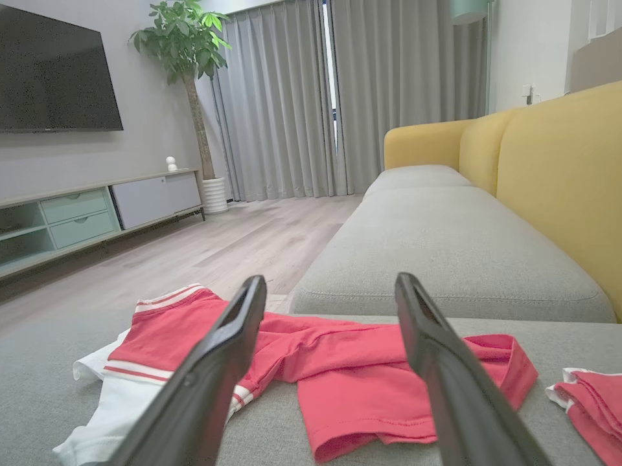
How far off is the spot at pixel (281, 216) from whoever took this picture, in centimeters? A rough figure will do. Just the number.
292
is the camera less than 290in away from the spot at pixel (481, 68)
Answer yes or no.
Yes.
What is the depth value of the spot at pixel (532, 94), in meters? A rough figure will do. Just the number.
1.80
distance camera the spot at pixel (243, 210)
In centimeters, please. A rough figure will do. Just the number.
340
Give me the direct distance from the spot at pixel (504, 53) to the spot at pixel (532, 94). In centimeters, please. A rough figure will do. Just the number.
83
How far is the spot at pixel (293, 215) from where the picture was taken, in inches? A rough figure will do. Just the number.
115
